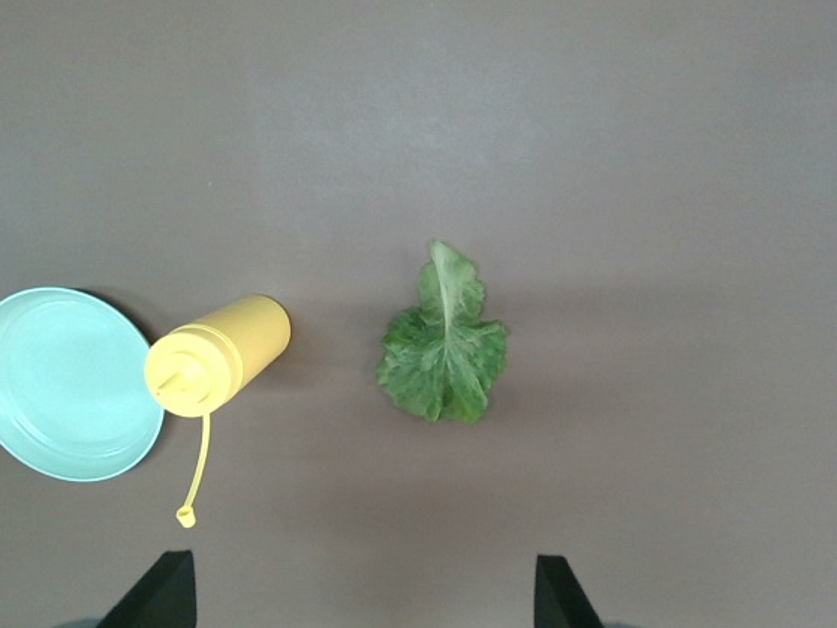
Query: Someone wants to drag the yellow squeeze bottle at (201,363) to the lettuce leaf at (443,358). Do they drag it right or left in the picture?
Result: Right
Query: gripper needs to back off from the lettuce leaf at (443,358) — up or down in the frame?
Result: Down
